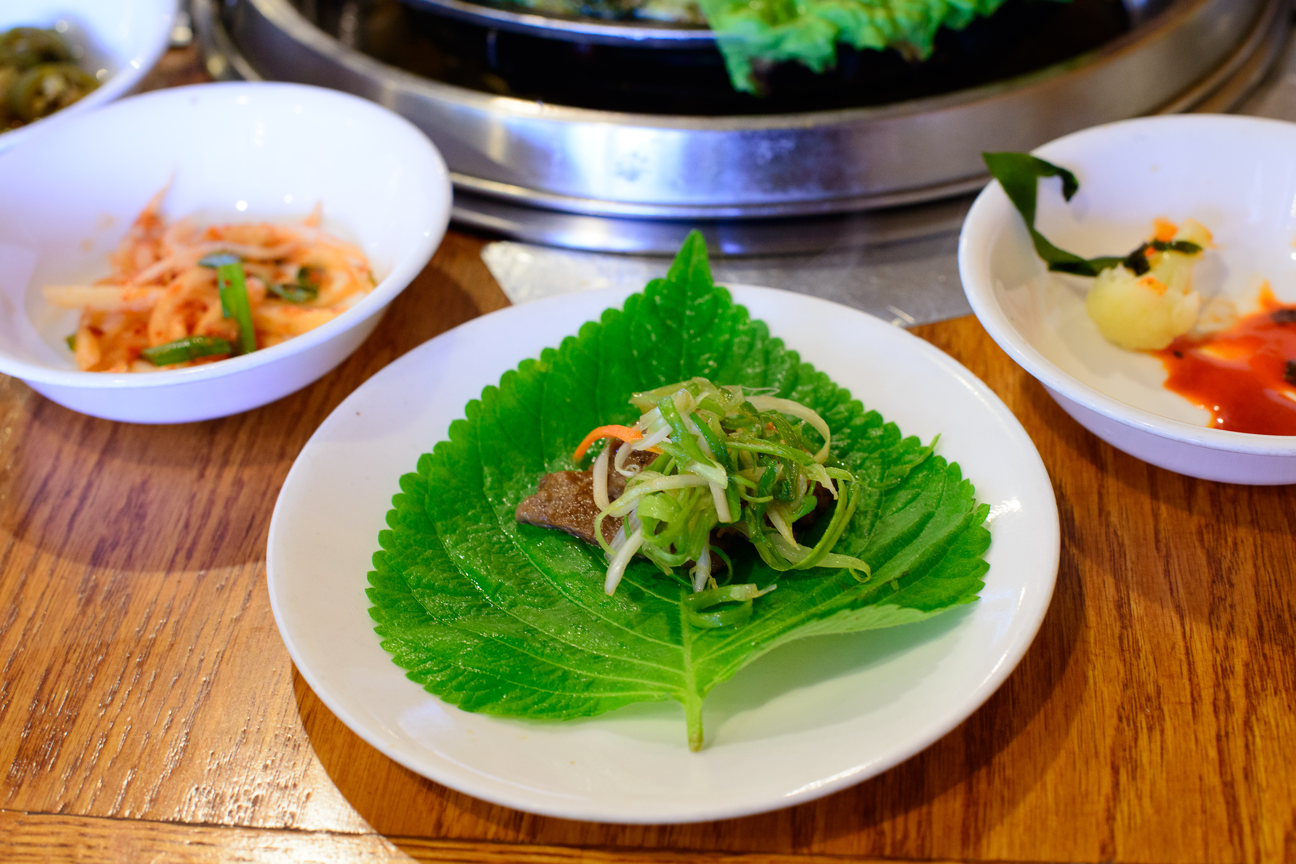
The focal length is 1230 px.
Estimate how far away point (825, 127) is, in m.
0.367
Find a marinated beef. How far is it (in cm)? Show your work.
Location: (576, 500)
Endpoints: (519, 521), (656, 458)
Size in pixels = √((656 - 519)² + (521 - 458)²) = 151 px
Physical size ≈ 3.4 cm
Distance from the camera = focal length × physical size / size in pixels = 1230 × 3.4 / 151 = 27.7 cm
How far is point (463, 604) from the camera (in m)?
0.262
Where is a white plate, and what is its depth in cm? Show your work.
Location: (747, 715)
Endpoints: (273, 592), (1051, 592)
Size in pixels = 1051 - 273 = 778 px
Physical size ≈ 15.5 cm
Distance from the camera = focal length × physical size / size in pixels = 1230 × 15.5 / 778 = 24.5 cm
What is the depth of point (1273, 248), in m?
0.337
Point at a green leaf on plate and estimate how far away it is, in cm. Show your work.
Location: (550, 579)
Endpoints: (374, 579), (954, 465)
Size in pixels = √((954 - 374)² + (579 - 465)²) = 591 px
Physical size ≈ 12.8 cm
Distance from the camera = focal length × physical size / size in pixels = 1230 × 12.8 / 591 = 26.6 cm
